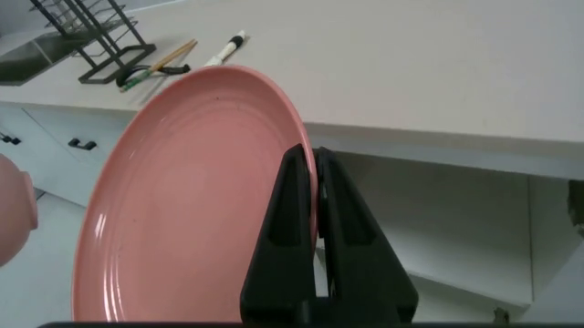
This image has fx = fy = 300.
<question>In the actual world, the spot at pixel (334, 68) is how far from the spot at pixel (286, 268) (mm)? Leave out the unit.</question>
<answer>339</answer>
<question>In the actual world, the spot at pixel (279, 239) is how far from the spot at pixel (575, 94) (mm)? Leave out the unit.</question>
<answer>286</answer>
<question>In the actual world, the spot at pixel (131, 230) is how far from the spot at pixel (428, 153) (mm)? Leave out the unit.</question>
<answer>249</answer>
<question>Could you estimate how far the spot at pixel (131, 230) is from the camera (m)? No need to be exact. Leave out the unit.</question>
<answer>0.18</answer>
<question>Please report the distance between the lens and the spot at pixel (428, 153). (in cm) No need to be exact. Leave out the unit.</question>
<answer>28</answer>
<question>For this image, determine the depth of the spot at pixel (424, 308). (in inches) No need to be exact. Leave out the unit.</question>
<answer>28</answer>
